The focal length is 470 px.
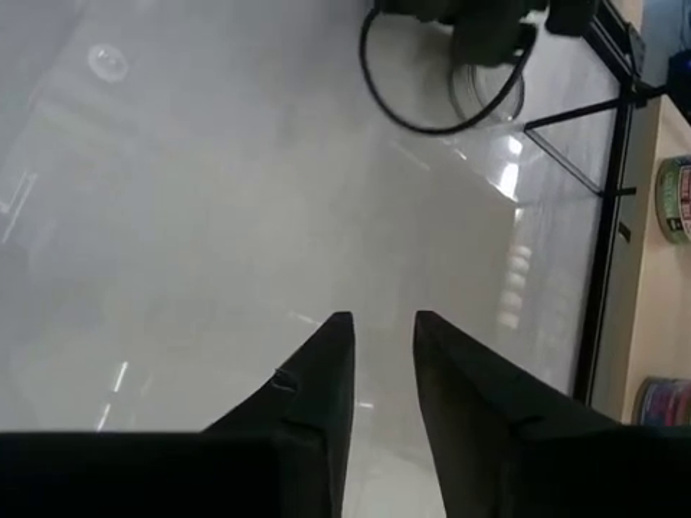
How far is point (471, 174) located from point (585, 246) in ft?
0.829

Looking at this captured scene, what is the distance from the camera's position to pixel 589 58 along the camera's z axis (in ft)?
2.187

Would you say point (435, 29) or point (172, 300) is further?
point (435, 29)

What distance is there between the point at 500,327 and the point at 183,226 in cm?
36.6

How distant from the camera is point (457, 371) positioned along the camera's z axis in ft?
0.249

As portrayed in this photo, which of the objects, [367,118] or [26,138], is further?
[367,118]

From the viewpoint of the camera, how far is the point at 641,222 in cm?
41.4

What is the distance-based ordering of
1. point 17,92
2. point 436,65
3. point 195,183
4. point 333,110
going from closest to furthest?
point 17,92, point 195,183, point 333,110, point 436,65

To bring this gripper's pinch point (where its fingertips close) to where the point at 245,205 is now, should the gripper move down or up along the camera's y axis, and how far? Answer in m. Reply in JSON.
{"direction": "up", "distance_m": 0.058}

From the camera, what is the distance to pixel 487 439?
6.6cm

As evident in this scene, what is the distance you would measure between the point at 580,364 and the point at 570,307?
7.8 cm

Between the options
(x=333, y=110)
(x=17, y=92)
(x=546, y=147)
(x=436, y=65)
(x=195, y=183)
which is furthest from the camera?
(x=546, y=147)

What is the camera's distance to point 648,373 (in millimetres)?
404

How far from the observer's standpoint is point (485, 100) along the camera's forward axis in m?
0.522

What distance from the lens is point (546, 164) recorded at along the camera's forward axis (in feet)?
1.944

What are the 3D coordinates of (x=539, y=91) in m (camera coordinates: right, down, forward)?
(0.244, -0.211, 0.586)

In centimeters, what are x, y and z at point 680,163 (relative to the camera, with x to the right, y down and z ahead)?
(30.3, -8.7, 41.9)

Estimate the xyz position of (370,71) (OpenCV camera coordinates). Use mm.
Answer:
(23, -170, 424)

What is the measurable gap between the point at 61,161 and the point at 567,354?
1.963 ft

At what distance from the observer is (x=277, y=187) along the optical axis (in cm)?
36.5

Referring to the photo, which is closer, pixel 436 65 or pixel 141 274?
pixel 141 274

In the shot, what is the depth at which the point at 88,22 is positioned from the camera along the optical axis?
289 millimetres

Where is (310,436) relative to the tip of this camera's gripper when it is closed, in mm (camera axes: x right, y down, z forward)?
(-15, 3, -53)

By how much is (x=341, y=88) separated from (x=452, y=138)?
0.470 ft

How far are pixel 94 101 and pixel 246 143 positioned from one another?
0.338ft

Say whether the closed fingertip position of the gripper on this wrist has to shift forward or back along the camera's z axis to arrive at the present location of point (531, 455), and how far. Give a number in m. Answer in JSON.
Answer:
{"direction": "back", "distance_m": 0.055}

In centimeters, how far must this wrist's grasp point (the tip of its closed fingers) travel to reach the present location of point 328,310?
28.4
